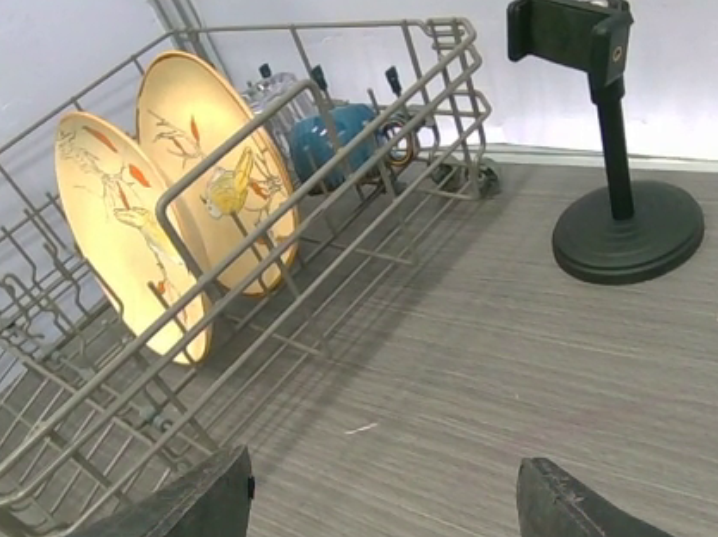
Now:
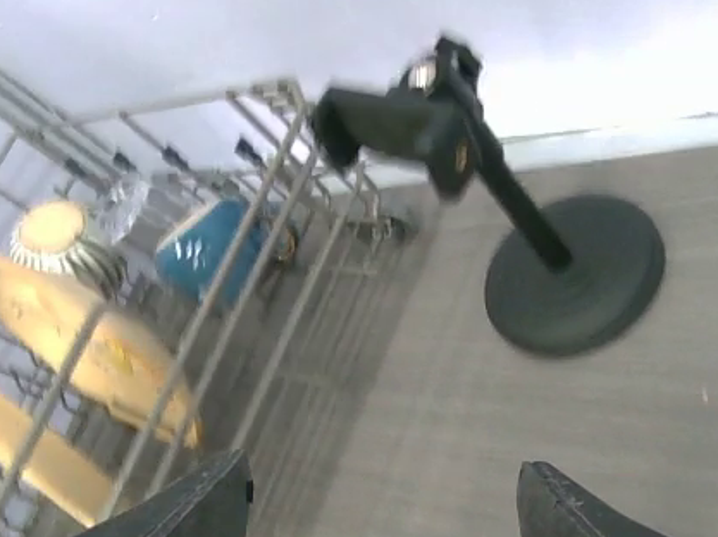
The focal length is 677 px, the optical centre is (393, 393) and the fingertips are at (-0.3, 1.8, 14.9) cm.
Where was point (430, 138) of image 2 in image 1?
[606, 24]
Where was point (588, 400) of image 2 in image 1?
[622, 311]
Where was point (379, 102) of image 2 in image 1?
[569, 2]
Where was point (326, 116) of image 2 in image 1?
[521, 8]
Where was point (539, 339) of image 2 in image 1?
[593, 263]
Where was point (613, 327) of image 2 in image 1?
[655, 266]
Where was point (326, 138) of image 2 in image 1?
[514, 24]
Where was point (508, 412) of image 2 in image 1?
[553, 312]
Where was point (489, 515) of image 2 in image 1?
[522, 375]
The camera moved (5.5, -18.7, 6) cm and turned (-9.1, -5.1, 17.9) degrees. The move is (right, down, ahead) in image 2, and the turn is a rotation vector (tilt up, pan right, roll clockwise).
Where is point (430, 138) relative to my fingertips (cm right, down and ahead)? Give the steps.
Match in image 1: (606, 24)
Lens distortion: small
With the camera's turn undone = (606, 24) rotated by (9.1, 5.1, -17.9) degrees = (541, -209)
Parallax in y = -209 - 138 = -347 px
Pixels from centre = -209 - 393 = -602 px
Depth = (focal length * move down - pixels from centre * move ahead) / parallax = (677 * (-18.7) - (-602) * 6) / (-347) = (-12659.9 - (-3612)) / (-347) = -9047.9 / (-347) = 26.1 cm
Right of the camera = (x - centre x) * depth / focal length = (430 - 393) * 26.1 / 677 = 1.4 cm
Down from the camera = (y - centre y) * depth / focal length = (138 - 393) * 26.1 / 677 = -9.8 cm
Offset = (right, down, depth) - fingertips = (1.4, -9.8, 26.1) - (-0.3, 1.8, 14.9) = (1.7, -11.6, 11.2) cm
Would the fingertips close on that exact spot? no
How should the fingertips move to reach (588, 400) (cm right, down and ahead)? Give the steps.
Match in image 1: (622, 311)
Lens distortion: small
With the camera's turn undone = (622, 311) rotated by (9.1, 5.1, -17.9) degrees = (645, 113)
Parallax in y = 113 - 400 = -287 px
Pixels from centre = 113 - 393 = -280 px
Depth = (focal length * move down - pixels from centre * move ahead) / parallax = (677 * (-18.7) - (-280) * 6) / (-287) = (-12659.9 - (-1680)) / (-287) = -10979.9 / (-287) = 38.3 cm
Right of the camera = (x - centre x) * depth / focal length = (588 - 393) * 38.3 / 677 = 11.0 cm
Down from the camera = (y - centre y) * depth / focal length = (400 - 393) * 38.3 / 677 = 0.4 cm
Offset = (right, down, depth) - fingertips = (11.0, 0.4, 38.3) - (-0.3, 1.8, 14.9) = (11.3, -1.4, 23.4) cm
Would the fingertips close on that exact spot? no
